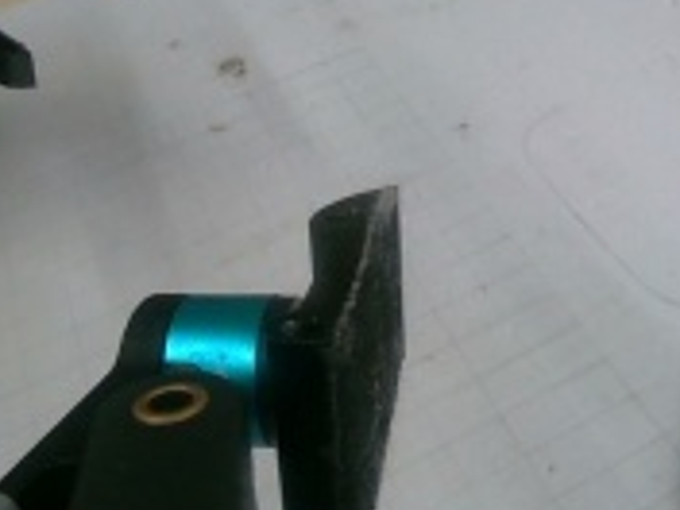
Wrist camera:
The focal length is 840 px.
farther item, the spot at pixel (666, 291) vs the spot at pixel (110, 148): the spot at pixel (110, 148)
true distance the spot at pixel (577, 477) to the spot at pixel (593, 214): 0.128 metres
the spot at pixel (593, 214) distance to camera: 0.371 metres
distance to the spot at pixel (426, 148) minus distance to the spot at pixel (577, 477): 0.130 metres
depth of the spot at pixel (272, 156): 0.449 metres
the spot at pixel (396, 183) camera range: 0.415 metres
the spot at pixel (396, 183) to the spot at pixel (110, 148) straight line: 0.168 metres
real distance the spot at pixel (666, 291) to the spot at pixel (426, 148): 0.146 metres
